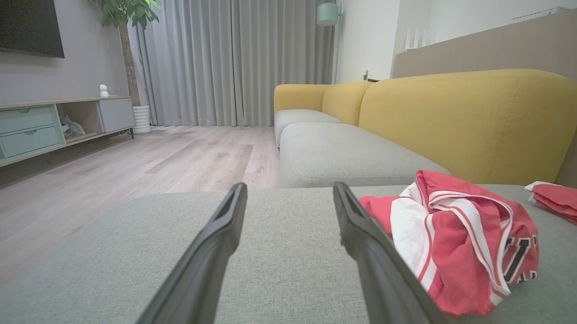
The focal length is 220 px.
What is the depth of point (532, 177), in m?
0.682
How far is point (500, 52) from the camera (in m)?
0.915
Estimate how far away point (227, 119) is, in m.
3.646
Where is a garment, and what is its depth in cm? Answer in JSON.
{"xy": [459, 243], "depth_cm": 22.7}
